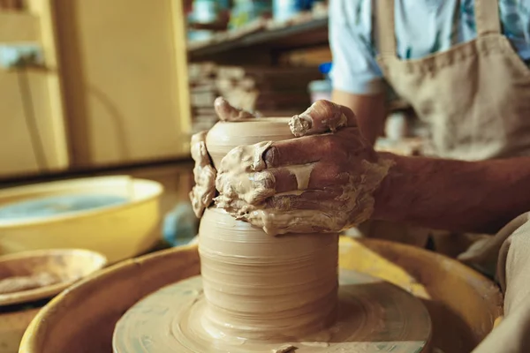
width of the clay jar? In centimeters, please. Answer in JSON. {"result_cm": 11.7}
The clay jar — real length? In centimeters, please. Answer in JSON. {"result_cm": 19.0}
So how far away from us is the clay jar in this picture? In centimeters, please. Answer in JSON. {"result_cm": 59.0}
